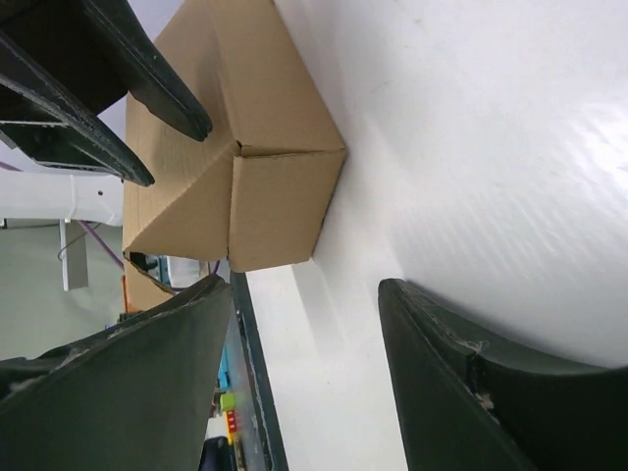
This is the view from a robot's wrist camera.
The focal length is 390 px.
- Where along the depth axis is the surface at 552,155, counting from the camera? (in meters) No need to be exact.
- Approximately 0.08 m.
- closest to cam between the surface at 481,410 and the surface at 529,31?
- The surface at 481,410 is closer to the camera.
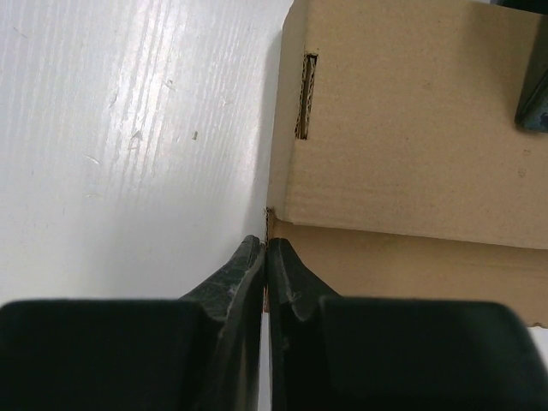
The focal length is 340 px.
- Where along the depth axis is the surface at 57,106, counting from the camera? (in meters) No need to be exact.
- Approximately 0.15 m.
- closest to cam between the surface at 130,62 and the surface at 415,370?
- The surface at 415,370 is closer to the camera.
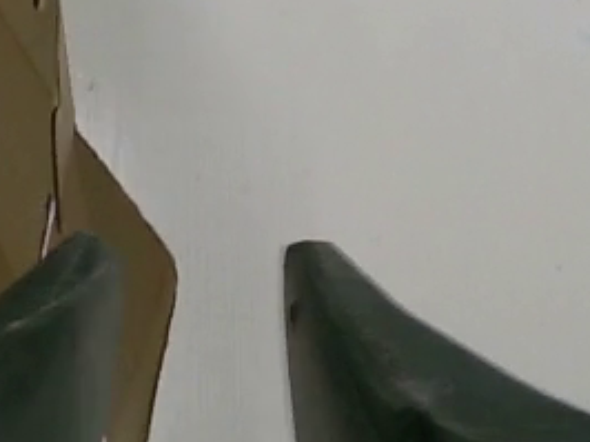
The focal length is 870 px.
- Where along the depth axis is the surface at 540,320, counting from the camera? (in meters) No need to be exact.
- Approximately 0.49 m.
- closest to cam between the surface at 411,14 and the surface at 163,83?
- The surface at 163,83 is closer to the camera.
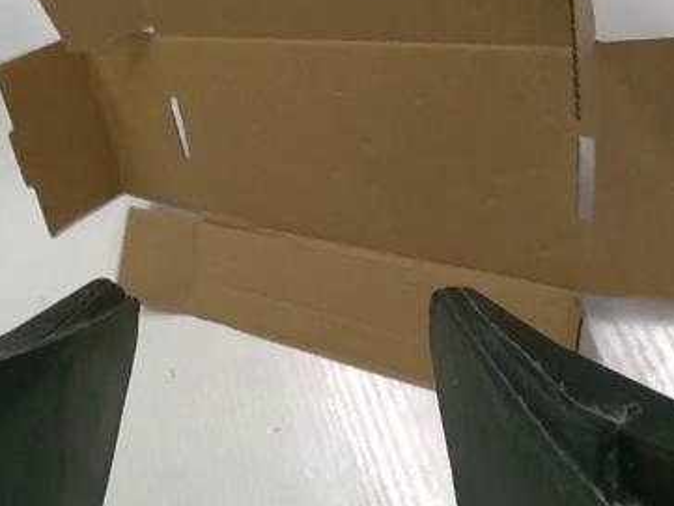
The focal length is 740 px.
- Where along the depth axis is the surface at 6,322, counting from the camera? (in meters) No need to be exact.
- Approximately 0.40 m.
- closest to cam between the surface at 172,393 and the surface at 329,142?
- The surface at 329,142 is closer to the camera.
